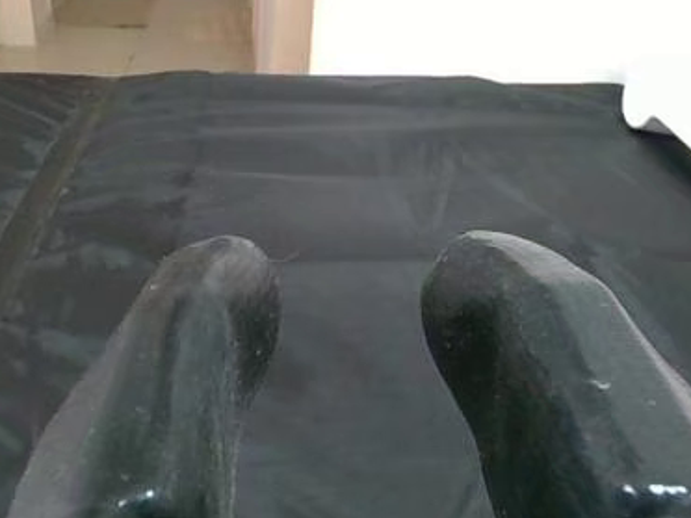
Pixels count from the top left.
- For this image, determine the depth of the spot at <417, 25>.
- 70.0 cm
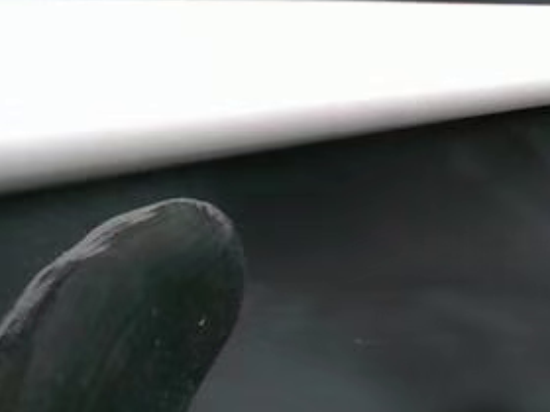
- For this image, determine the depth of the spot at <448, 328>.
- 17.9 cm
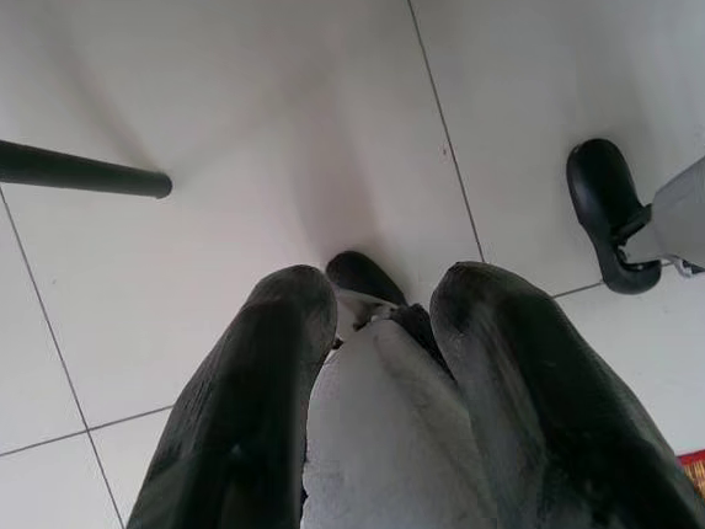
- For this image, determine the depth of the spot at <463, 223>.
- 64.6 cm
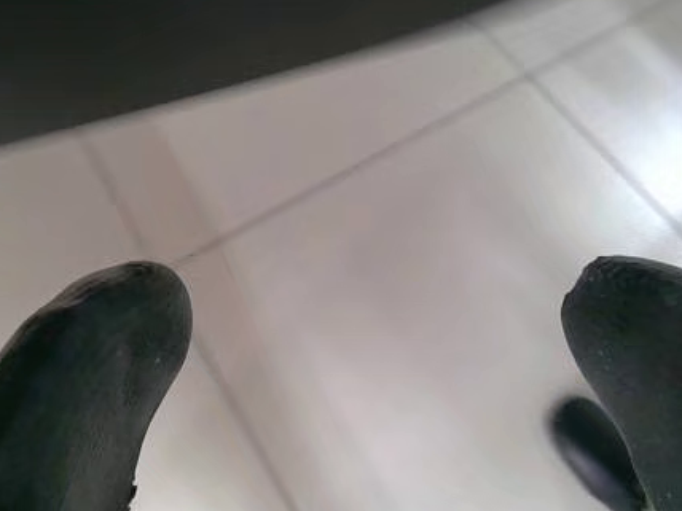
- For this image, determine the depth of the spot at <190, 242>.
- 83.3 cm
